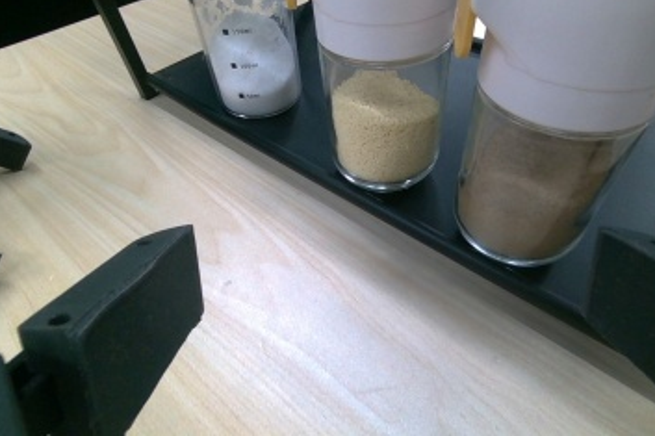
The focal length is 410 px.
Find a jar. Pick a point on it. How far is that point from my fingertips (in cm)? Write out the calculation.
Where the fingertips would meet: at (387, 236), depth ≈ 11.2 cm
Jar: at (242, 17), depth ≈ 22.5 cm
Ahead = object depth − fingertip depth = 22.5 − 11.2 = 11.3 cm
Right of the fingertips ≈ -7.2 cm
Down from the fingertips ≈ -11.6 cm
Total distance = √(ahead² + right² + down²) = √(11.3² + (-7.2)² + (-11.6)²) = 17.7 cm
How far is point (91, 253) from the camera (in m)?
0.204
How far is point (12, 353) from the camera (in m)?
0.168
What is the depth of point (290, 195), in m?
0.227
